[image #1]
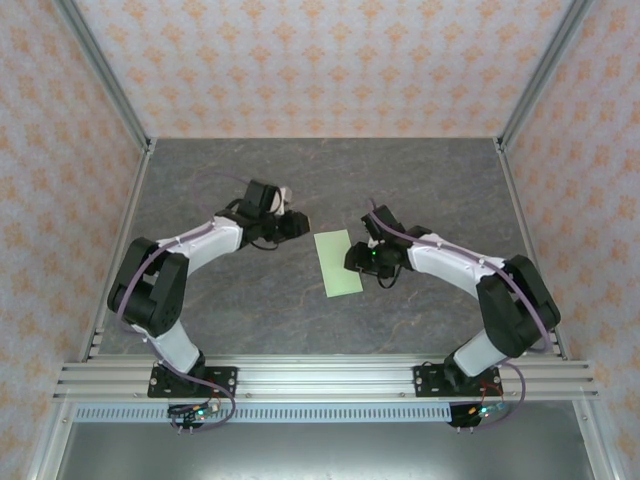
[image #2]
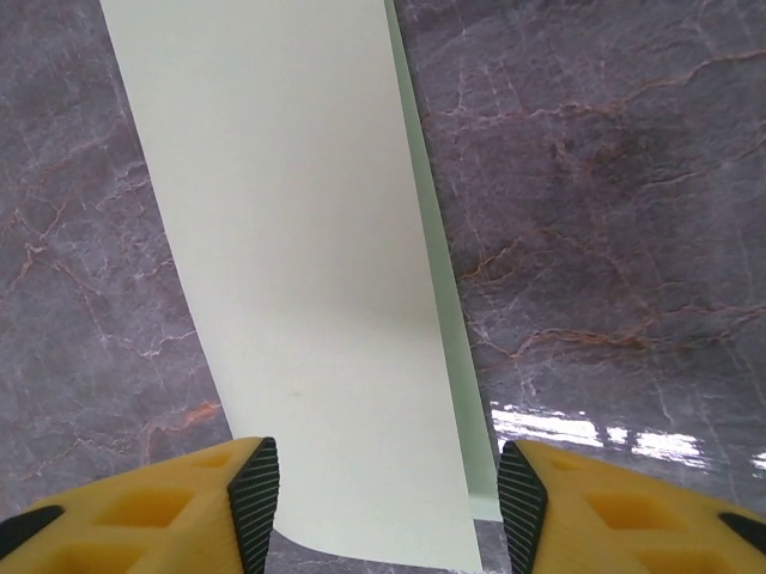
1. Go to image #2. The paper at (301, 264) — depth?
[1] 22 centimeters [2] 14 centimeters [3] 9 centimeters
2
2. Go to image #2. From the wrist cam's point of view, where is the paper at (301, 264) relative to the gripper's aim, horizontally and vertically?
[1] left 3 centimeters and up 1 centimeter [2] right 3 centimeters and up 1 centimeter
1
